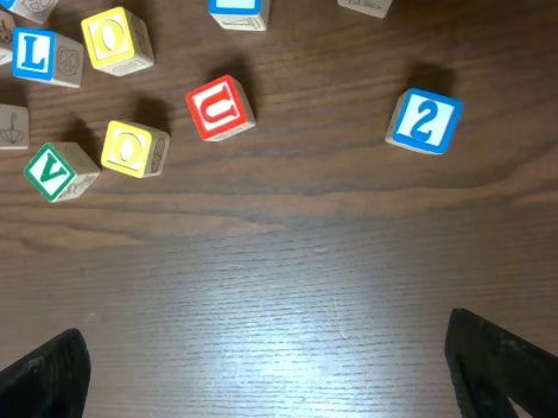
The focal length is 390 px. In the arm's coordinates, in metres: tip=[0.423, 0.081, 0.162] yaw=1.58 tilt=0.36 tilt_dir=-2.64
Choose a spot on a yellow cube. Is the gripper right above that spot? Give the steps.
Yellow cube: pixel (118, 40)
Spot straight below the gripper: (300, 237)
Offset right in the image ≈ -0.110 m
Offset up in the image ≈ 0.122 m
Image right, in the arm's axes = (cos(yaw), sin(yaw)) = (cos(1.58), sin(1.58)) = (-0.009, 1.000)
Image up, in the arm's axes = (-sin(yaw), cos(yaw)) = (-1.000, -0.009)
Move = offset right * image right + offset up * image up = -0.110 * (-0.009, 1.000) + 0.122 * (-1.000, -0.009) = (-0.121, -0.111) m
New position = tip + move = (0.423, 0.081) + (-0.121, -0.111) = (0.302, -0.030) m
Length of the move = sqrt((-0.121)^2 + (-0.111)^2) = 0.164 m
Lined up (within 0.02 m)? 0.164 >= 0.02, so no
